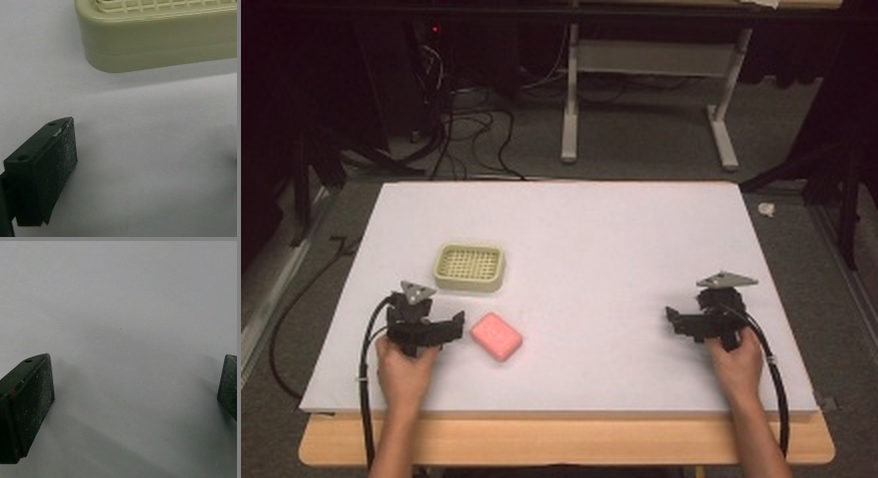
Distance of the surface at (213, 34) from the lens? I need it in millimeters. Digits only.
111
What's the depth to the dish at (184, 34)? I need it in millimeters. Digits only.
109
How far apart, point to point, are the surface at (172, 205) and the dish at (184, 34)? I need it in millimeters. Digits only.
84
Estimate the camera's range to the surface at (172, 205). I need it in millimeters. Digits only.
91
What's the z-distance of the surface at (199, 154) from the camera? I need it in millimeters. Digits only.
100
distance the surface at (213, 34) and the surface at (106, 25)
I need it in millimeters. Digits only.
58
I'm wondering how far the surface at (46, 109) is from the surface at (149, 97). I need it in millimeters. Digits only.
56
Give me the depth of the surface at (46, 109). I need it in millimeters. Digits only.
119
